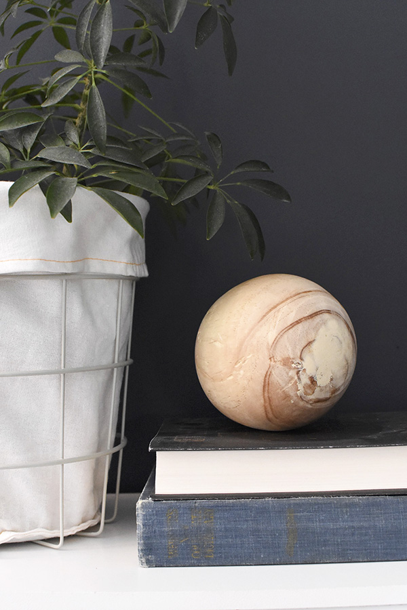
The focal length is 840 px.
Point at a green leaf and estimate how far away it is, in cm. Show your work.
Pixel: (96, 118)
Edges: (93, 83), (102, 152)
Size in pixels = √((102 − 93)² + (152 − 83)²) = 70 px
Real size ≈ 4.3 cm
Depth = focal length × real size / size in pixels = 840 × 4.3 / 70 = 51.6 cm
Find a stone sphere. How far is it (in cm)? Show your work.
Pixel: (275, 352)
Edges: (199, 379), (351, 324)
Size in pixels = √((351 − 199)² + (379 − 324)²) = 162 px
Real size ≈ 10.6 cm
Depth = focal length × real size / size in pixels = 840 × 10.6 / 162 = 55.0 cm
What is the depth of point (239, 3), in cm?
72.0
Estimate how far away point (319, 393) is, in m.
0.545
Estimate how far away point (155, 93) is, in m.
0.714
